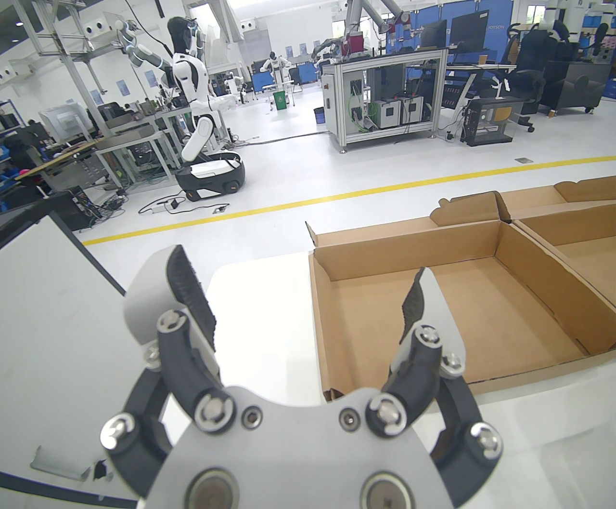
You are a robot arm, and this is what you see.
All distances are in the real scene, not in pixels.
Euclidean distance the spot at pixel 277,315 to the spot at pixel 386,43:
154 inches
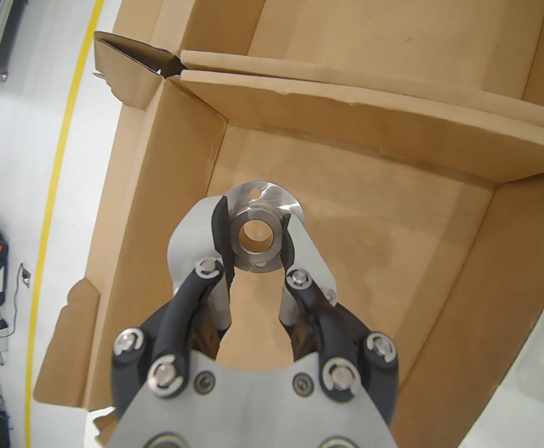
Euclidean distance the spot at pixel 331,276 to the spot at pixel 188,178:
6 inches
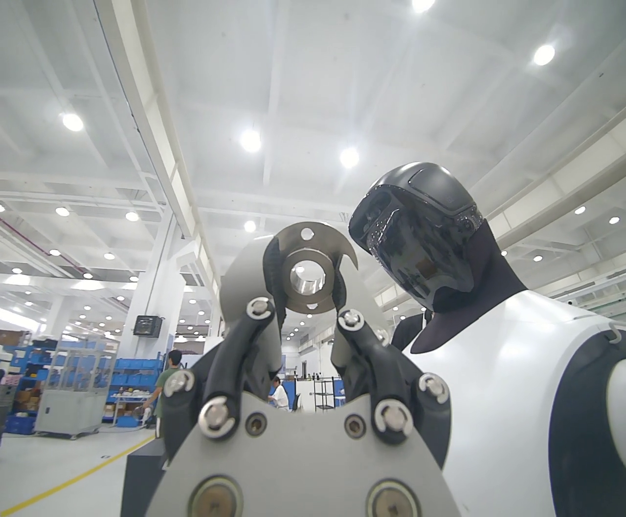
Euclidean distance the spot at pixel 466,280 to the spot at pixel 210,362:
14 inches
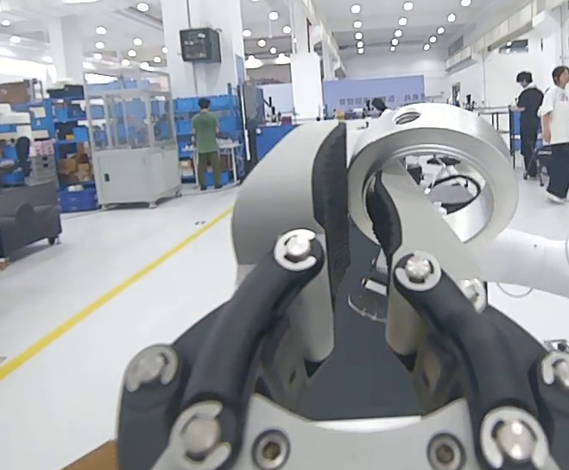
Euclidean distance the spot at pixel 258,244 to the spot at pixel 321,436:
2 inches
